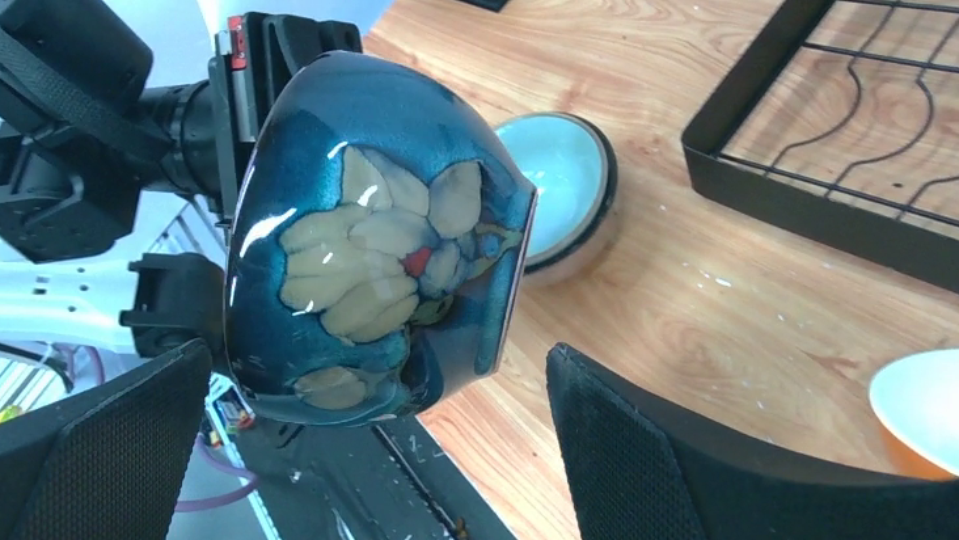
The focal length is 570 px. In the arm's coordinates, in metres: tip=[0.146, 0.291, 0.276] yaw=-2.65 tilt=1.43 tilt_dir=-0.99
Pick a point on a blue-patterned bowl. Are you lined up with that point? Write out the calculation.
Blue-patterned bowl: pixel (387, 197)
Spot straight below the gripper: (377, 353)
Gap right in the image ≈ 0.020 m
Gap up in the image ≈ 0.027 m
Image right, in the arm's axes = (cos(yaw), sin(yaw)) = (cos(-2.65), sin(-2.65)) = (-0.882, -0.472)
Image up, in the arm's axes = (-sin(yaw), cos(yaw)) = (0.472, -0.882)
Move = gap right * image right + gap up * image up = 0.020 * (-0.882, -0.472) + 0.027 * (0.472, -0.882) = (-0.005, -0.033) m
Target = tip + move = (0.146, 0.291) + (-0.005, -0.033) = (0.141, 0.258) m
Length of the move = sqrt((-0.005)^2 + (-0.033)^2) = 0.033 m
Lined up (within 0.02 m)? 0.033 >= 0.02, so no
